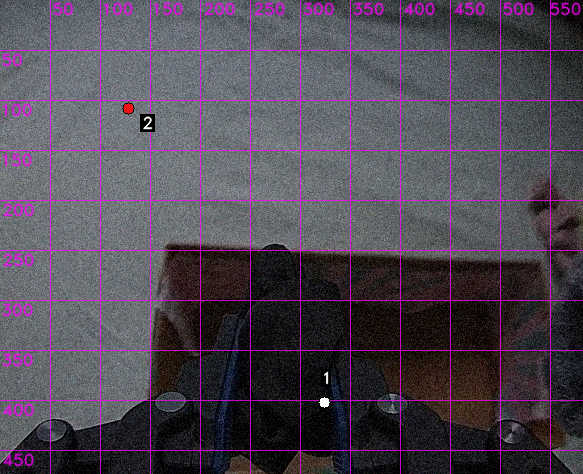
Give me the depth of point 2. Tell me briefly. Close to 428 millimetres.
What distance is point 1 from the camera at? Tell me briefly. About 94 millimetres.
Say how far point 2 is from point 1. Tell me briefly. About 437 millimetres apart.
